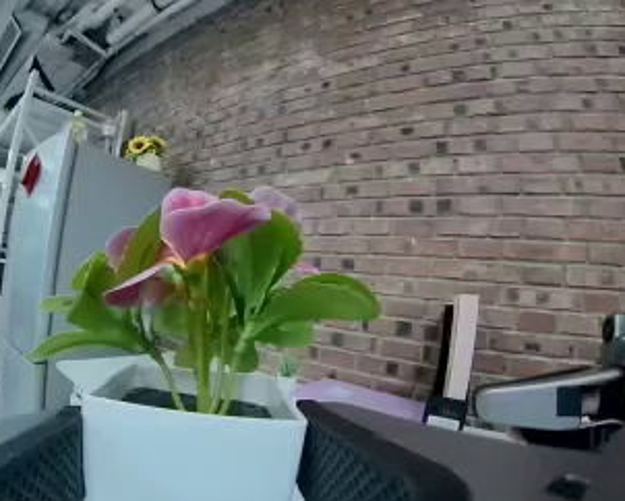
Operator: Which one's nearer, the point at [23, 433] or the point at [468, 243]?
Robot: point at [23, 433]
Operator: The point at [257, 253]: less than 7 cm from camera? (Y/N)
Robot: N
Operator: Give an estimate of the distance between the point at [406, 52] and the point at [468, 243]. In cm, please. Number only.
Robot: 67
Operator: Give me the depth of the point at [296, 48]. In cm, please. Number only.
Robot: 123
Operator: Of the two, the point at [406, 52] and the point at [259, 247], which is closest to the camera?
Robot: point at [259, 247]
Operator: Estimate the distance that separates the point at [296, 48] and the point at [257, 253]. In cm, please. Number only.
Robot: 141
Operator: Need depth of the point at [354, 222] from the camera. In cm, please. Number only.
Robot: 105
